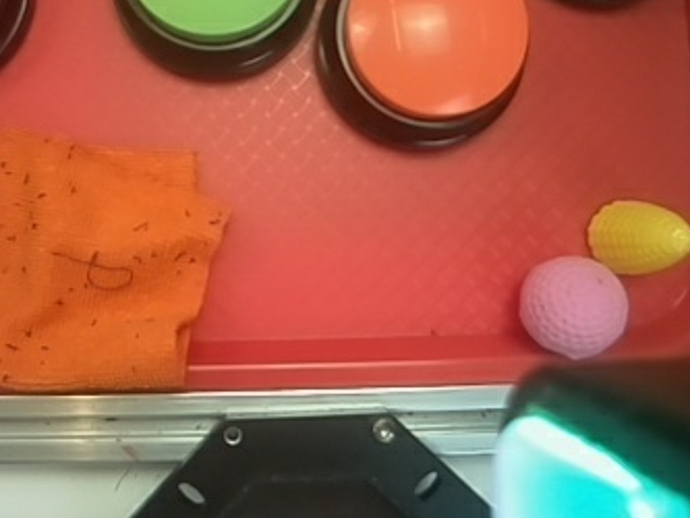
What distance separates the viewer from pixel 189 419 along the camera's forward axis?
10.92 inches

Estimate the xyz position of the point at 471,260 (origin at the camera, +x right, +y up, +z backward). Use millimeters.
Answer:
(54, 0, -301)

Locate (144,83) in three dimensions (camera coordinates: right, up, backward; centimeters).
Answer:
(-8.4, 7.4, -27.9)

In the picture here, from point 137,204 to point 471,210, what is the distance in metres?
0.14

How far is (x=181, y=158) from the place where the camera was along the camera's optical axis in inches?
10.97

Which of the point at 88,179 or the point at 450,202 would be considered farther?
the point at 450,202

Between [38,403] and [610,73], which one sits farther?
[610,73]

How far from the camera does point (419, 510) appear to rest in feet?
0.90

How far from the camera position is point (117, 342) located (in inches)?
10.09

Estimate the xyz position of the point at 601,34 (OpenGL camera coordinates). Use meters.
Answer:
(0.114, 0.099, -0.311)

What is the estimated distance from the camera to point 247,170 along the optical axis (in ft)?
0.94

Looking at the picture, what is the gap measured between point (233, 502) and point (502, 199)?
167 millimetres

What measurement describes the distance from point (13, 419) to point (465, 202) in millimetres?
210

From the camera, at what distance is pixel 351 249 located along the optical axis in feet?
0.96

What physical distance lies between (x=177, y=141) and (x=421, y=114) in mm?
101

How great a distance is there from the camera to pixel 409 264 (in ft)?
0.97

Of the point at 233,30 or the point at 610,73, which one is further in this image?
the point at 610,73

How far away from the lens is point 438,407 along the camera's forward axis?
0.29m

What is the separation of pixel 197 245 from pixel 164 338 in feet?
0.13

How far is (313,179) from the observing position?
290 mm
